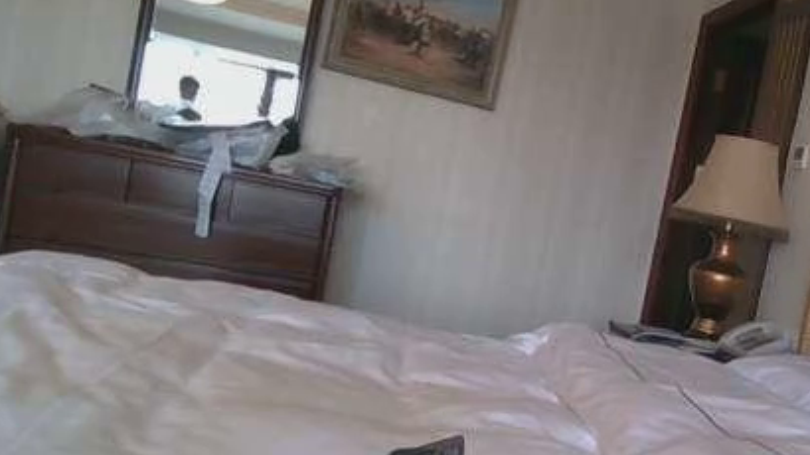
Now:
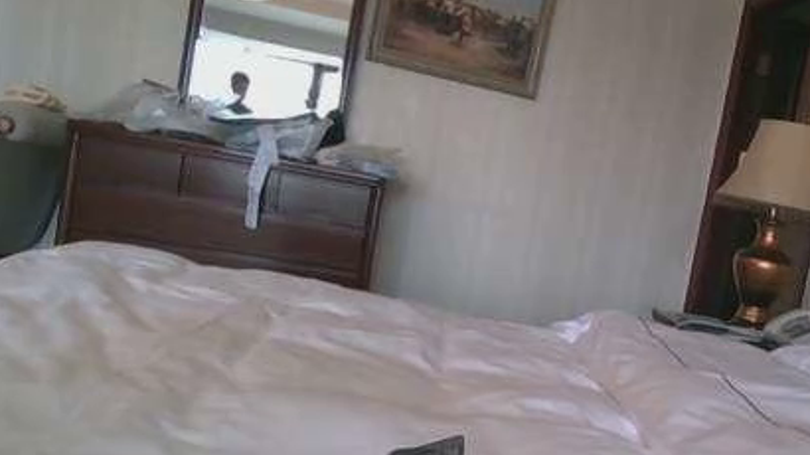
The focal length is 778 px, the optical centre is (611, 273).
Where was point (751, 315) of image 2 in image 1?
[707, 327]
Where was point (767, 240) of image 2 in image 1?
[722, 253]
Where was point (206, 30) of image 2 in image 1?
[156, 34]
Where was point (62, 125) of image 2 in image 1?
[2, 129]
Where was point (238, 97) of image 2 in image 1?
[188, 103]
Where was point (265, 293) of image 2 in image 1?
[220, 305]
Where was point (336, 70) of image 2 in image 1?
[290, 76]
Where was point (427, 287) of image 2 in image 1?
[382, 298]
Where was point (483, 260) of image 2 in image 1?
[439, 270]
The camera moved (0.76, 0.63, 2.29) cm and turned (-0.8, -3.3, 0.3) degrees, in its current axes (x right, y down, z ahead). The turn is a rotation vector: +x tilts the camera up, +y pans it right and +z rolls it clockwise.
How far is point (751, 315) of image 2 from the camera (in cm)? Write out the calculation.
Match in image 1: (707, 327)
Lens distortion: small
With the camera's turn undone = (707, 327) rotated by (0.8, 3.3, -0.3) degrees = (753, 316)
Shift in x = 753 - 751 = 2 px, too small to triangulate
Depth ~ 274.3 cm
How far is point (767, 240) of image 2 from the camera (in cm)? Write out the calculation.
Match in image 1: (722, 253)
Lens distortion: small
With the camera's turn undone = (722, 253) rotated by (0.8, 3.3, -0.3) degrees = (768, 241)
Shift in x = 768 - 767 = 1 px, too small to triangulate
Depth ~ 273.3 cm
